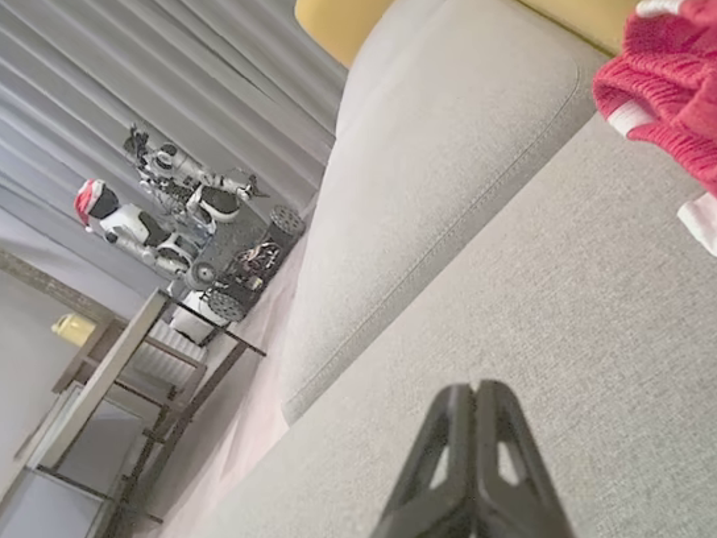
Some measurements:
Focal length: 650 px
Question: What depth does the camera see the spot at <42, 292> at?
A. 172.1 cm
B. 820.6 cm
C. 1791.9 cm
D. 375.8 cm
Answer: D.

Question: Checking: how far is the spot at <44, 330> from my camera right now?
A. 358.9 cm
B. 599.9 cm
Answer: A.

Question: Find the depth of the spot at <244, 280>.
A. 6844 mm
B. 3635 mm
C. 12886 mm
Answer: B.

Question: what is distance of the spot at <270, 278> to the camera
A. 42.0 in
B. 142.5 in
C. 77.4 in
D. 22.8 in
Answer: B.

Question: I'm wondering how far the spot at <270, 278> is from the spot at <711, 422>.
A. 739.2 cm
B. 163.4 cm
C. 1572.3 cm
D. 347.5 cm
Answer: D.

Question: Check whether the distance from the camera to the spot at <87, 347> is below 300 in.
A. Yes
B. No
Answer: A.

